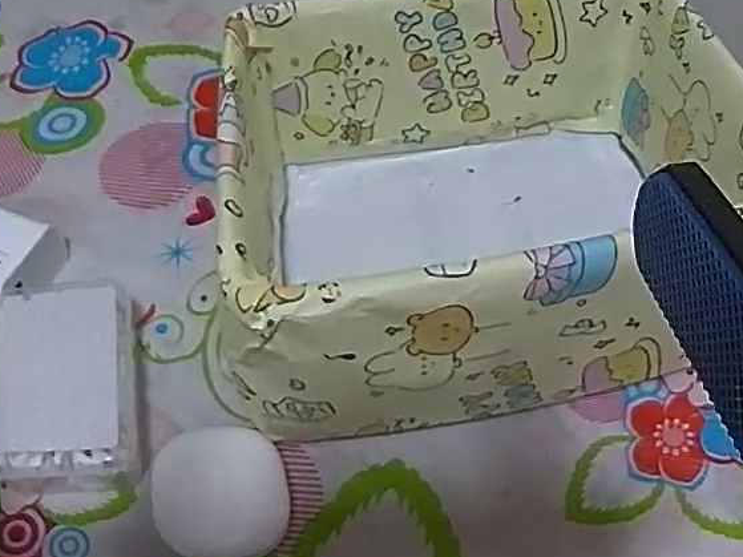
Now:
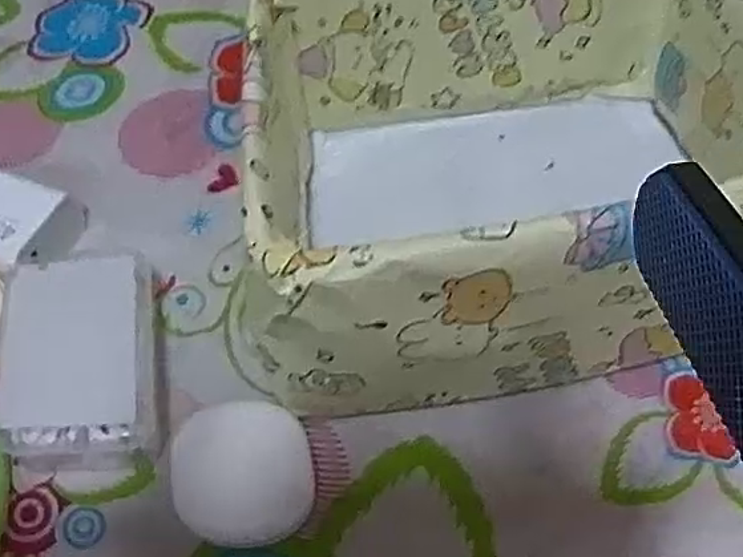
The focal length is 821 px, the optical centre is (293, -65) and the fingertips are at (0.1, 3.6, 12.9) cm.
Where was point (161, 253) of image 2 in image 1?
[141, 283]
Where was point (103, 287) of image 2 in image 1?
[84, 317]
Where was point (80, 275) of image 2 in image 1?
[63, 306]
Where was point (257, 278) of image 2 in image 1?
[231, 312]
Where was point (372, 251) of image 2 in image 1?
[340, 288]
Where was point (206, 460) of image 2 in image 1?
[184, 484]
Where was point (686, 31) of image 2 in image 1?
[650, 69]
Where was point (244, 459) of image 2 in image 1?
[220, 483]
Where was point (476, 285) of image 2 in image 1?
[439, 319]
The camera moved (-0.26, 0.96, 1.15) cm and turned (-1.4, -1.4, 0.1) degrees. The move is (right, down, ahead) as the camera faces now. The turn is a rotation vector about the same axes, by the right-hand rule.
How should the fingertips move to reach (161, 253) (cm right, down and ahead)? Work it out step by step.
In image 1: (141, 283)
Lens distortion: too large to triangulate
Depth by eye ≈ 32.7 cm
Right of the camera ≈ -5.6 cm
Down from the camera ≈ 13.5 cm
Offset = (right, down, depth) − fingertips = (-5.6, 13.5, 32.7) − (0.1, 3.6, 12.9) = (-5.7, 9.9, 19.8) cm
Between the fingers? no
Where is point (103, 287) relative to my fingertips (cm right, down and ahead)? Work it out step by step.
In image 1: (84, 317)
Lens distortion: too large to triangulate
Depth by eye ≈ 27.8 cm
Right of the camera ≈ -7.0 cm
Down from the camera ≈ 13.0 cm
Offset = (right, down, depth) − fingertips = (-7.0, 13.0, 27.8) − (0.1, 3.6, 12.9) = (-7.1, 9.4, 14.9) cm
Between the fingers? no
